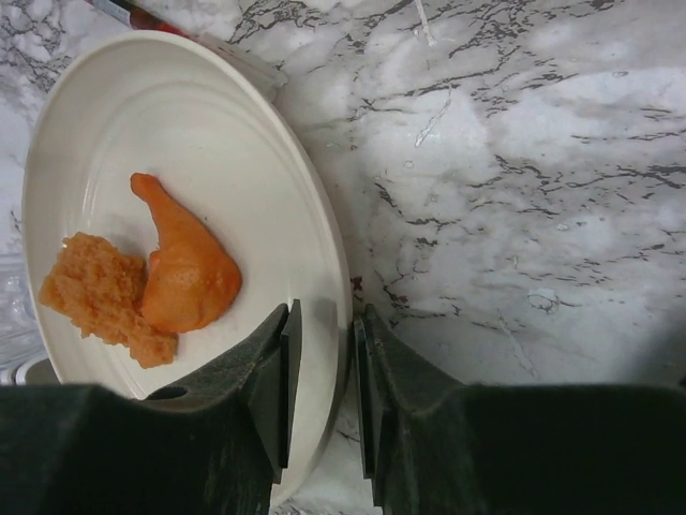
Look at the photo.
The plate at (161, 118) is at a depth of 0.182 m.
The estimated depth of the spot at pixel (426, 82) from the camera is 0.129 m.
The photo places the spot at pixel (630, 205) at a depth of 0.108 m.
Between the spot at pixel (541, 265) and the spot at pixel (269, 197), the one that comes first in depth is the spot at pixel (541, 265).
